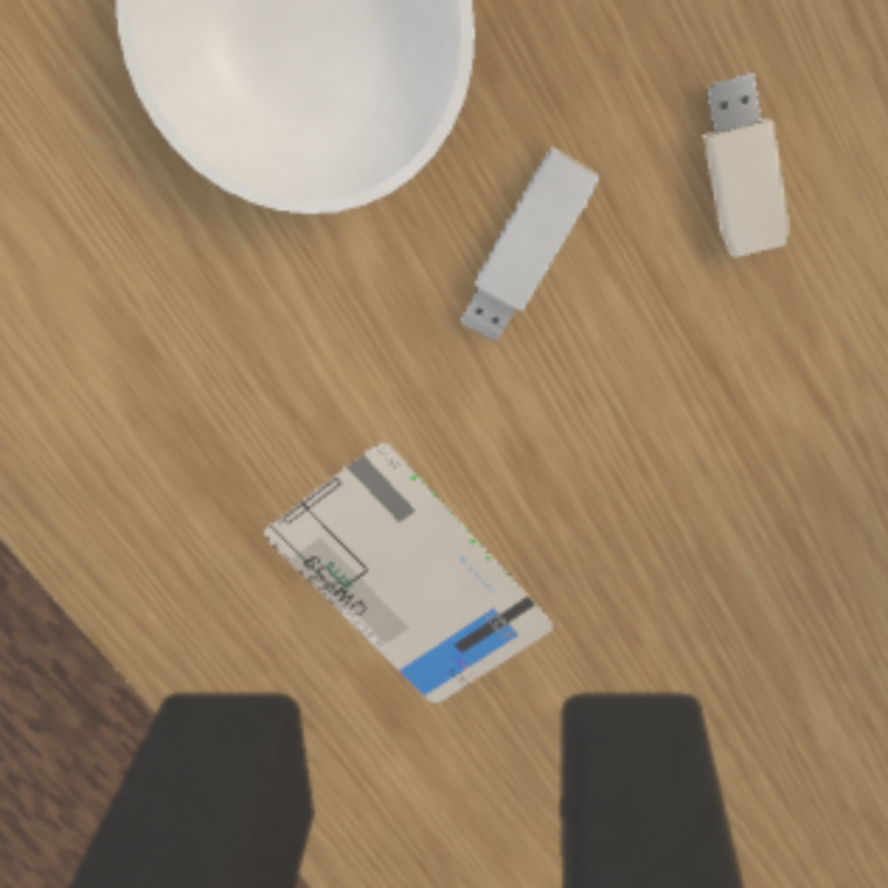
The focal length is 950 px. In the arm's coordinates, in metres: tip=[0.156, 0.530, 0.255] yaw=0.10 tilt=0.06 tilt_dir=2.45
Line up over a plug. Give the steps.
Plug: at (529, 243)
Going straight down, the gripper lands at: (520, 295)
Error right in the picture ≈ 0.002 m
Error up in the picture ≈ 0.015 m
Picture right, in the arm's axes = (cos(yaw), sin(yaw)) = (cos(0.10), sin(0.10)) = (0.995, 0.100)
Picture up, in the arm's axes = (-sin(yaw), cos(yaw)) = (-0.100, 0.995)
Move = error right × picture right + error up × picture up = 0.002 × (0.995, 0.100) + 0.015 × (-0.100, 0.995) = (0.000, 0.015) m
Target = tip + move = (0.156, 0.530) + (0.000, 0.015) = (0.156, 0.545) m
Length of the move = √(0.000² + 0.015²) = 0.015 m
Lined up before the move (within 0.02 m)? 0.015 < 0.02, so yes
